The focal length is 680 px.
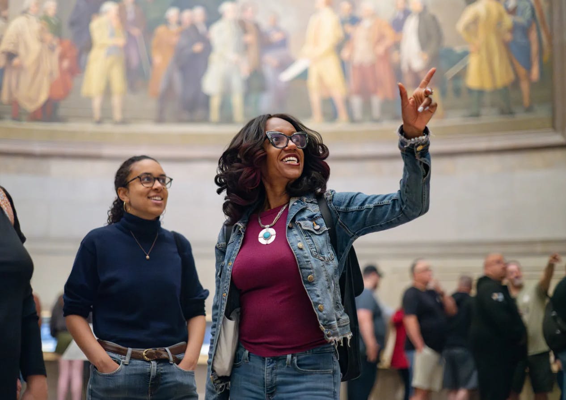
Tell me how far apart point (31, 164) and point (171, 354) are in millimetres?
10702

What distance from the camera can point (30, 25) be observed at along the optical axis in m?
13.3

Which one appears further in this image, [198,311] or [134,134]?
[134,134]

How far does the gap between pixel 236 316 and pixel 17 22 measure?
40.5ft

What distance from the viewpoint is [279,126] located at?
2.68m

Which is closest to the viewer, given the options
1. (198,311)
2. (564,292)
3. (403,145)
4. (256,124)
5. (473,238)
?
(403,145)

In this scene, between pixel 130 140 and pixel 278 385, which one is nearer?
pixel 278 385

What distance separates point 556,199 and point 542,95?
74.7 inches

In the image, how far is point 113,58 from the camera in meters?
13.7

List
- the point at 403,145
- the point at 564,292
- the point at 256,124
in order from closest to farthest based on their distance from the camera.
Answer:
the point at 403,145
the point at 256,124
the point at 564,292

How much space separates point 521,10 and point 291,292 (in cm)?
1161

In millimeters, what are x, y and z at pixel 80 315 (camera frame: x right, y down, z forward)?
(-947, 539, 3203)

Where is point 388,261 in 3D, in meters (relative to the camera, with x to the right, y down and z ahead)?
(1.92, 1.12, 12.39)

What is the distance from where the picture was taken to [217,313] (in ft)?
8.42

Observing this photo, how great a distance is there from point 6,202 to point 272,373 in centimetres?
129

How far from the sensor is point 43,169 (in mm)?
12961

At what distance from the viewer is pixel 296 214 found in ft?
8.38

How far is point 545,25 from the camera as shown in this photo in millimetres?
12250

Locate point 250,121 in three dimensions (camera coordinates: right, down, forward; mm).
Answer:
(-132, -319, 2785)

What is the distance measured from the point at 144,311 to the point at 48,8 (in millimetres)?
11777

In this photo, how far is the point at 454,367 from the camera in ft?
21.6

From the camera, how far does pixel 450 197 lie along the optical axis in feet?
40.8

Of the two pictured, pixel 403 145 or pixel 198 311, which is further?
pixel 198 311
